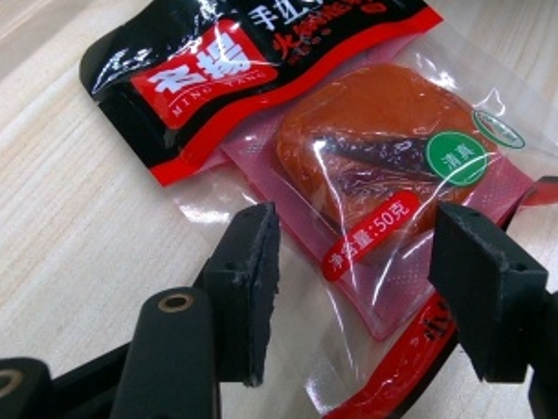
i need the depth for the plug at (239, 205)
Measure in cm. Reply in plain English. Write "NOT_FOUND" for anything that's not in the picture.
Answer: NOT_FOUND
Determine the distance from the point at (19, 203) to the point at (401, 90). Measure in cm. Reply in plain English.
Answer: About 11.8cm apart.
What distance separates the snack packet at (364, 162) from the camera? Measure in cm. Reply in plain English. Write "NOT_FOUND" for anything that's not in the picture.
Answer: It's about 9.3cm away.
